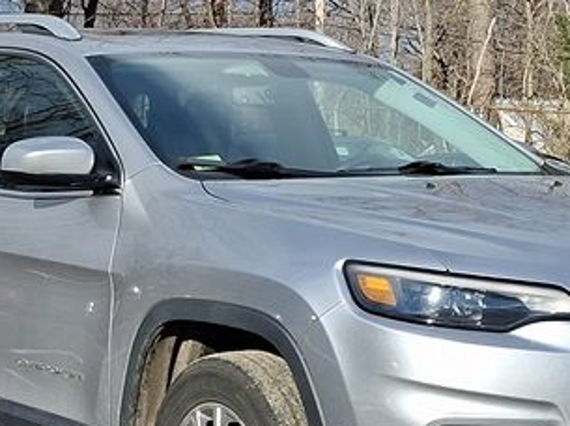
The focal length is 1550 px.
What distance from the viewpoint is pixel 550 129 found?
88.4 ft

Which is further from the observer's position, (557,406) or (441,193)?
(441,193)

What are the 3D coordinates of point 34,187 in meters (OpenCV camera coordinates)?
(-0.80, -0.08, 4.98)

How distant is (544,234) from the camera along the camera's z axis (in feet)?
13.5

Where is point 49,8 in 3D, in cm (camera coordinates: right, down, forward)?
(-281, -244, 1862)

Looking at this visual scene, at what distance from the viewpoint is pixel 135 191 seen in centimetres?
467

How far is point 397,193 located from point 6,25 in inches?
80.5

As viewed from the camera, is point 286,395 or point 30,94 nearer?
point 286,395

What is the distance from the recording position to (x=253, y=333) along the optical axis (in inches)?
167

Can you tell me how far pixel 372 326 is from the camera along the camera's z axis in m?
3.87

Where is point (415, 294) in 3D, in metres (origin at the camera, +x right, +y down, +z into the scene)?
(0.33, 0.20, 3.88)

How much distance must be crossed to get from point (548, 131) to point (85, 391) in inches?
899

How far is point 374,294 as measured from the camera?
3916 mm

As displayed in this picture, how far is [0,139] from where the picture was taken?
17.6ft

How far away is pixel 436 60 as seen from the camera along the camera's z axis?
2800cm

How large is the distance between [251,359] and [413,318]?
1.92ft

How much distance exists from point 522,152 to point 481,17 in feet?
60.6

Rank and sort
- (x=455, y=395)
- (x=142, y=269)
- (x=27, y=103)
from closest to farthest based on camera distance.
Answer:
(x=455, y=395), (x=142, y=269), (x=27, y=103)

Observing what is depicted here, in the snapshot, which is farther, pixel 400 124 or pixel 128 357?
pixel 400 124

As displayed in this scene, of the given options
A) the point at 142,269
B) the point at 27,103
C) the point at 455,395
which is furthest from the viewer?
the point at 27,103

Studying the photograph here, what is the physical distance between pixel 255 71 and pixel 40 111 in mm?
758

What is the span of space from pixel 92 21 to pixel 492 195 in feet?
60.4

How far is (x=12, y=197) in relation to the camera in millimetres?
5084
